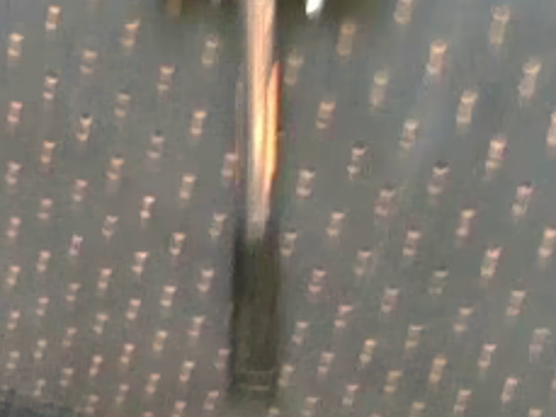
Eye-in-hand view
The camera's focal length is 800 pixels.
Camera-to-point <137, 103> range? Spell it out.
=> Twenty-six centimetres.
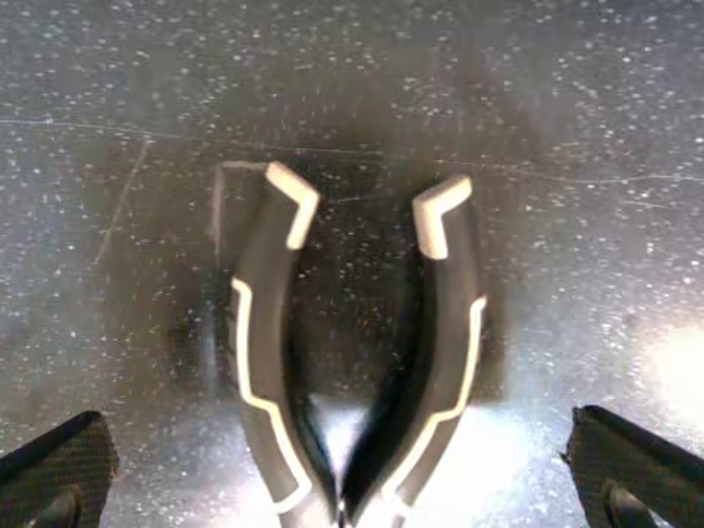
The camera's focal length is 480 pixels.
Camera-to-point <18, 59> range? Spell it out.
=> Ten centimetres.
